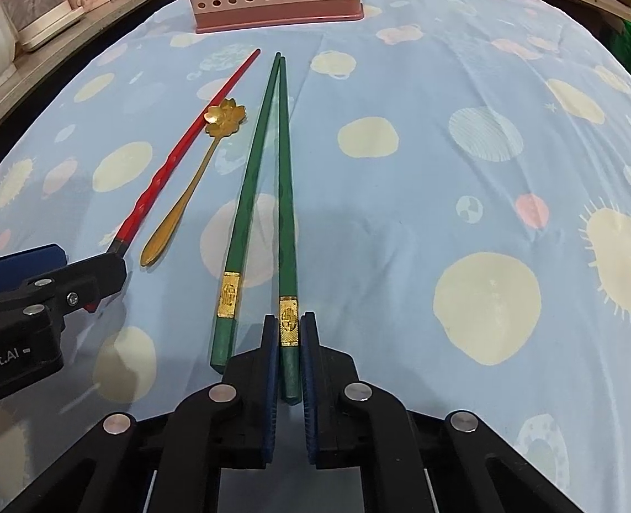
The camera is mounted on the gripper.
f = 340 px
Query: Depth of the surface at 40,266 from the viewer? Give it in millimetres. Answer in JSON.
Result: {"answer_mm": 143}
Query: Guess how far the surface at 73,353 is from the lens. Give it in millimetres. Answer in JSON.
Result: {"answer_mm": 129}
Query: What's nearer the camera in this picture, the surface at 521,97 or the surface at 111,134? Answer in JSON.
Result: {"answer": "surface at 521,97"}
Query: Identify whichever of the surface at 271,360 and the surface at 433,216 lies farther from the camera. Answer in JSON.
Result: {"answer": "surface at 433,216"}
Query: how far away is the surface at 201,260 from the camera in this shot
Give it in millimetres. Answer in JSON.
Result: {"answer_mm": 149}
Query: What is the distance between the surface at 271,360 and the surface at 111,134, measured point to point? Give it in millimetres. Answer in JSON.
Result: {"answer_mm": 229}
